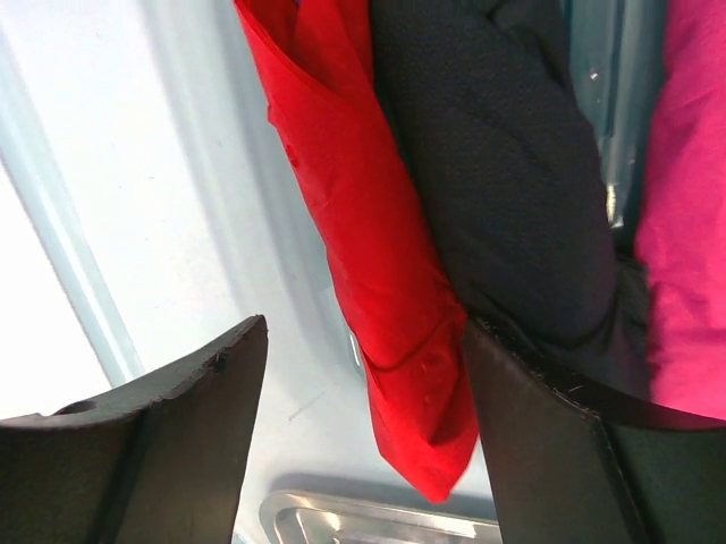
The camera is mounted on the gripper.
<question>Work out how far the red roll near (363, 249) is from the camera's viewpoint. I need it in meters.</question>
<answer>0.127</answer>
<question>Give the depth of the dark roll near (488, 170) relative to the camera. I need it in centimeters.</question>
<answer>11.1</answer>
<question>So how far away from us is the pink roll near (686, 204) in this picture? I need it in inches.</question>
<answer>4.0</answer>
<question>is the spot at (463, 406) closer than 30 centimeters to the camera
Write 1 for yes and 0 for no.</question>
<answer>1</answer>
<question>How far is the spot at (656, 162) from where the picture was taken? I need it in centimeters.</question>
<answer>11.1</answer>
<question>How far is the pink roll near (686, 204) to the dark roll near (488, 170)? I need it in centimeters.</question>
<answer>4.6</answer>
